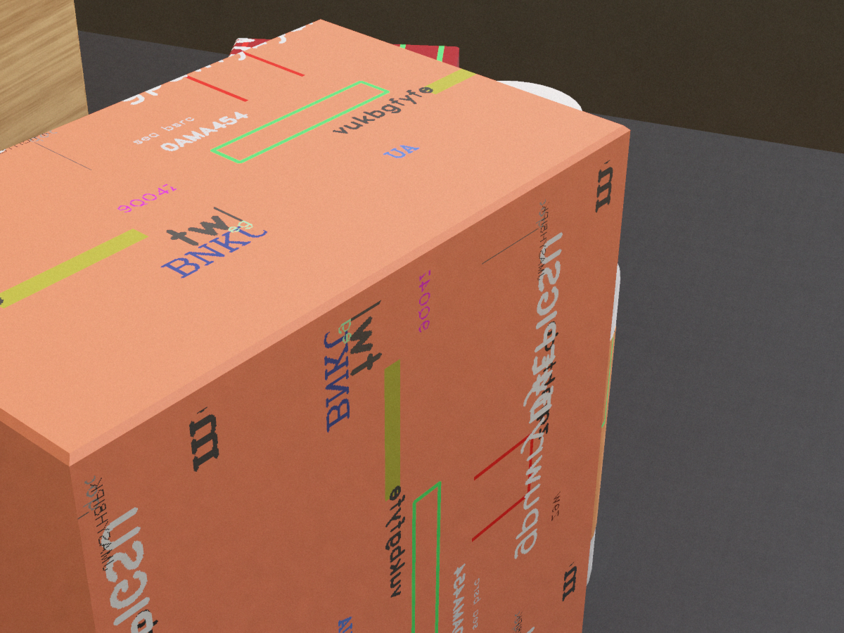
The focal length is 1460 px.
Question: Less than 100mm between the lens and pixel (182,579)?
Answer: No.

Question: Pixel (783,158) vs pixel (239,507), which is nearer the lens?
Answer: Pixel (239,507).

Question: From the camera's viewpoint, is pixel (139,143) closer in than pixel (747,89)?
Answer: Yes.

